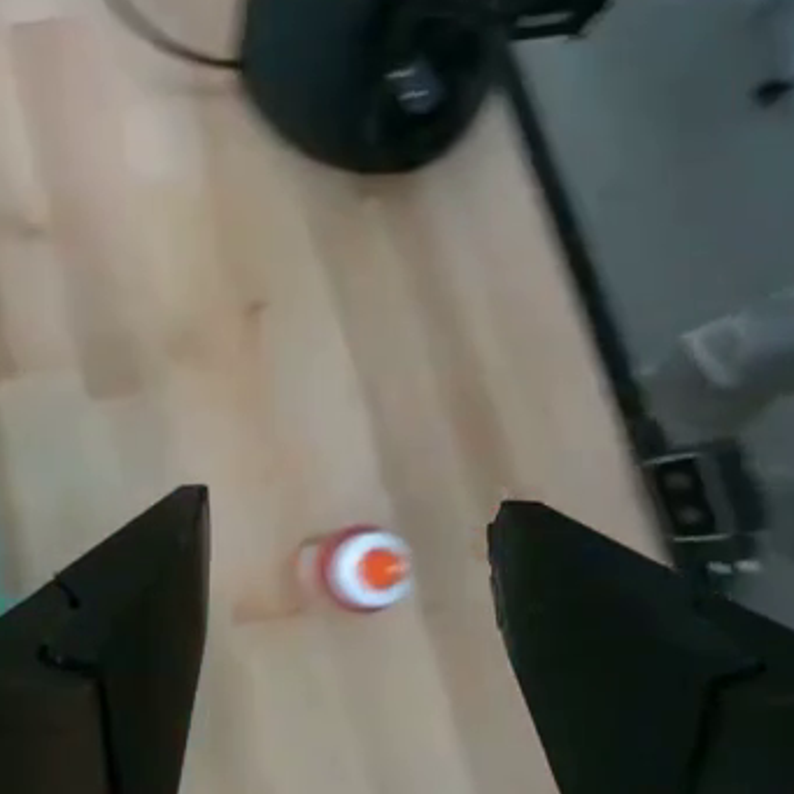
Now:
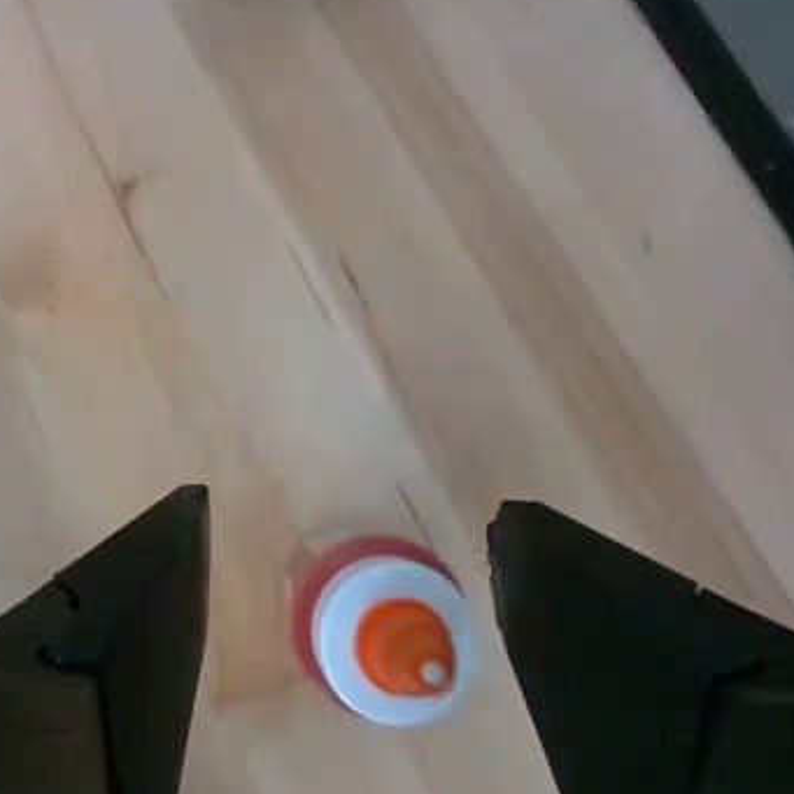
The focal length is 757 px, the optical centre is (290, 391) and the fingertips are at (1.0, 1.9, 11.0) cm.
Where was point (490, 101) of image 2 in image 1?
[474, 310]
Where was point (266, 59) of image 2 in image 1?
[353, 254]
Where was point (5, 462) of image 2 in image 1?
[149, 448]
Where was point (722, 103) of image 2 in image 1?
[605, 349]
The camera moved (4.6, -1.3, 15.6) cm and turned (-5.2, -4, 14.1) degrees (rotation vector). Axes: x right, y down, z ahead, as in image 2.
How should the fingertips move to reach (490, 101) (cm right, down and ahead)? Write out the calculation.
In image 1: (474, 310)
Lens distortion: small
With the camera's turn undone = (474, 310) rotated by (5.2, 4, -14.1) degrees = (499, 187)
Parallax in y = 187 - 101 = 86 px
Pixels from centre = 187 - 391 = -204 px
Depth = (focal length × move down - pixels from centre × move ahead) / parallax = (757 × (-1.3) - (-204) × 15.6) / 86 = (-984.1 - (-3182.4)) / 86 = 2198.3 / 86 = 25.6 cm
Right of the camera = (x - centre x) × depth / focal length = (490 - 290) × 25.6 / 757 = 6.8 cm
Down from the camera = (y - centre y) × depth / focal length = (101 - 391) × 25.6 / 757 = -9.8 cm
From the fingertips = (right, down, depth) - fingertips = (6.8, -9.8, 25.6) - (1.0, 1.9, 11.0) = (5.8, -11.7, 14.6) cm
Is that point where the fingertips would close? no
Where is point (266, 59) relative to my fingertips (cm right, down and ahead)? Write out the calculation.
In image 1: (353, 254)
Lens distortion: small
With the camera's turn undone = (353, 254) rotated by (5.2, 4, -14.1) degrees = (363, 163)
Parallax in y = 163 - 59 = 104 px
Pixels from centre = 163 - 391 = -228 px
Depth = (focal length × move down - pixels from centre × move ahead) / parallax = (757 × (-1.3) - (-228) × 15.6) / 104 = (-984.1 - (-3556.8)) / 104 = 2572.7 / 104 = 24.7 cm
Right of the camera = (x - centre x) × depth / focal length = (266 - 290) × 24.7 / 757 = -0.8 cm
Down from the camera = (y - centre y) × depth / focal length = (59 - 391) × 24.7 / 757 = -10.8 cm
From the fingertips = (right, down, depth) - fingertips = (-0.8, -10.8, 24.7) - (1.0, 1.9, 11.0) = (-1.8, -12.7, 13.7) cm
Is that point where the fingertips would close? no
